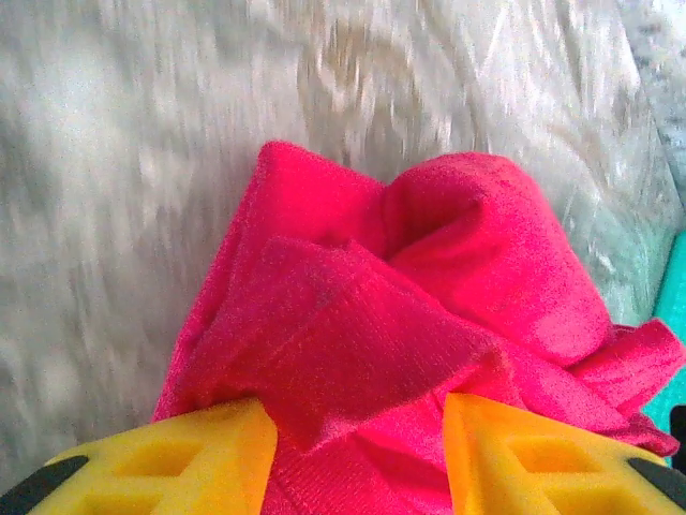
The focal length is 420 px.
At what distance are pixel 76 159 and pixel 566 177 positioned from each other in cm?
20.4

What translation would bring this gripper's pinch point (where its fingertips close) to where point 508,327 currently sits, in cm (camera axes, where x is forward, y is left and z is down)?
(0.4, -3.6, -1.9)

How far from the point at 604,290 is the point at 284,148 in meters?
0.27

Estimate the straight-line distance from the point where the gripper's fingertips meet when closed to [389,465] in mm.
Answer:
15

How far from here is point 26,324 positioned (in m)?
0.07

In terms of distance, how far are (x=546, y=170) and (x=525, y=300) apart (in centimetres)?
11.4

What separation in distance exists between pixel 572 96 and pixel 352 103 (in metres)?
0.14

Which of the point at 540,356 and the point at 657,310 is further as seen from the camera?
the point at 657,310

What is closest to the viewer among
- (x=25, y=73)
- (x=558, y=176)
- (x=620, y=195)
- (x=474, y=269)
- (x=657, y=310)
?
(x=25, y=73)

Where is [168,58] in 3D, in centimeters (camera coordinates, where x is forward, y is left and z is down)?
(7.5, 3.2, -3.6)

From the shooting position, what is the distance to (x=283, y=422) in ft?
0.26

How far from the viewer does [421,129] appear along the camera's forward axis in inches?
4.94

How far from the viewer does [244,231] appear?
8.6 centimetres

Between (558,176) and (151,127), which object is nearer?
(151,127)

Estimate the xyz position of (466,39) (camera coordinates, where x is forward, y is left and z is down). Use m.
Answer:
(0.133, -0.038, -0.069)

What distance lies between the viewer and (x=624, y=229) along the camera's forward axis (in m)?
0.28

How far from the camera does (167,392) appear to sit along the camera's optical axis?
83mm

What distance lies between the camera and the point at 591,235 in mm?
243

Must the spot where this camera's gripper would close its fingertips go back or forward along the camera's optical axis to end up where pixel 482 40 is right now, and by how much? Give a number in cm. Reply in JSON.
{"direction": "forward", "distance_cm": 4.6}

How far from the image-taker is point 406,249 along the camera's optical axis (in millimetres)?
95

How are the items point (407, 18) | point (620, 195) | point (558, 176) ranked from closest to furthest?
point (407, 18) → point (558, 176) → point (620, 195)

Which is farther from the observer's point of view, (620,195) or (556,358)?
(620,195)

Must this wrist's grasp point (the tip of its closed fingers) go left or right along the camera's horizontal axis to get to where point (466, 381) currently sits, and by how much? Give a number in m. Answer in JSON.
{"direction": "right", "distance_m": 0.022}

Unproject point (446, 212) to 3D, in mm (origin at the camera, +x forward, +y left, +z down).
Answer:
(96, -22, -10)

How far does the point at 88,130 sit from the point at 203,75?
23mm

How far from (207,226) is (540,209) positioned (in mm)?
77

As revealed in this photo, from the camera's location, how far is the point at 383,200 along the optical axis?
104 millimetres
